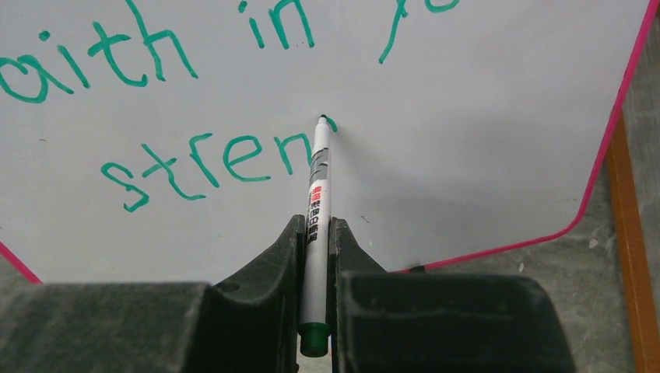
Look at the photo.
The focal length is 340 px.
Operator: Quick one: depth of point [268, 273] (cm)?
Robot: 9
Operator: Point [135, 203] — depth (cm)?
Robot: 21
Operator: how far behind point [260, 118], depth-wise, is point [176, 272] (cm)?
Robot: 5
Operator: Give the 3D distance separating point [135, 203] and point [315, 352]. (Unit: cm)
Robot: 17
Operator: how far away is point [503, 33] from the camera in this shot
(Unit: cm)
Robot: 18
Operator: what is distance of point [315, 352] to the camera
(Unit: cm)
Robot: 9
Operator: Based on this photo, what's the distance between point [335, 87] and point [503, 33] (cm)?
Robot: 10
